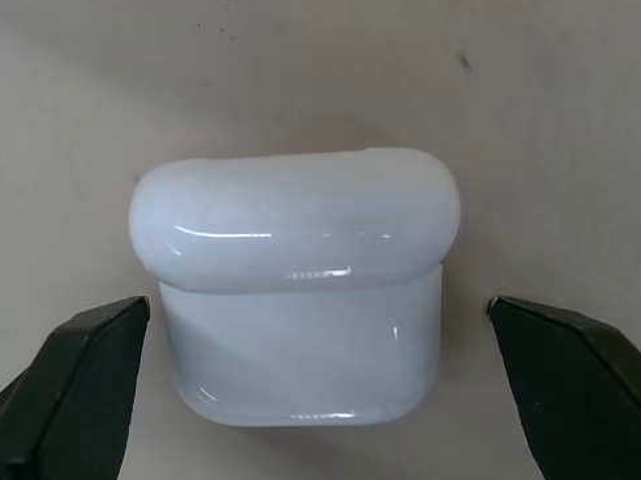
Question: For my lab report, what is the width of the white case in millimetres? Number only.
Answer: 48

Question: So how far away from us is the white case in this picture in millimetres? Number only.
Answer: 82

